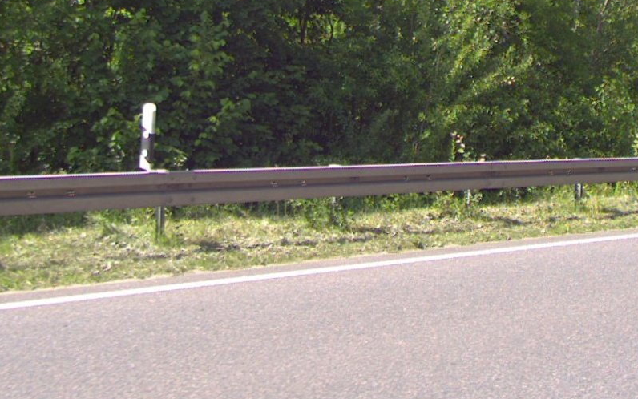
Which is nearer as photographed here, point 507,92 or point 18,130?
point 18,130

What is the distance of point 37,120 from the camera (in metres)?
10.6

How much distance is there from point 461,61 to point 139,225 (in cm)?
595

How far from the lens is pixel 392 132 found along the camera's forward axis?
12989mm

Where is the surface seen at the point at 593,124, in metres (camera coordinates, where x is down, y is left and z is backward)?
(-1.38, -5.16, -15.18)

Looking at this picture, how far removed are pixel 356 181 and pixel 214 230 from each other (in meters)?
1.58

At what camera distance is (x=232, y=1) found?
10988mm

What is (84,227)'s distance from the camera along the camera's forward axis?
7.37 metres

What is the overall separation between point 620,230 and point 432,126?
10.7ft

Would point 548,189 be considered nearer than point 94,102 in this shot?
No

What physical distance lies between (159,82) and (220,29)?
4.02ft

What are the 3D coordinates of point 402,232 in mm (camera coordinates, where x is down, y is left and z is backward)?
(307, -838, -8124)

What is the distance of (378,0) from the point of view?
14.7m

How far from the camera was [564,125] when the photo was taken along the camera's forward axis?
14960 millimetres

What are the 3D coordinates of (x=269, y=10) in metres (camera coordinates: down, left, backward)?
(-2.64, 0.73, -11.30)

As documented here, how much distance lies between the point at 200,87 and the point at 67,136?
188cm

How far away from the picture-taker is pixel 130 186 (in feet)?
22.4

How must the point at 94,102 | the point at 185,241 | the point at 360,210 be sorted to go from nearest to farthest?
the point at 185,241 → the point at 360,210 → the point at 94,102

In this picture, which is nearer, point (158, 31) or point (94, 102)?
point (94, 102)

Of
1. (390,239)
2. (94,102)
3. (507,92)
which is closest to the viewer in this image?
(390,239)

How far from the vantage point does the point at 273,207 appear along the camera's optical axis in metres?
9.99

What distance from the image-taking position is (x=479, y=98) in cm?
1331

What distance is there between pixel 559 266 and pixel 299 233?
2400mm
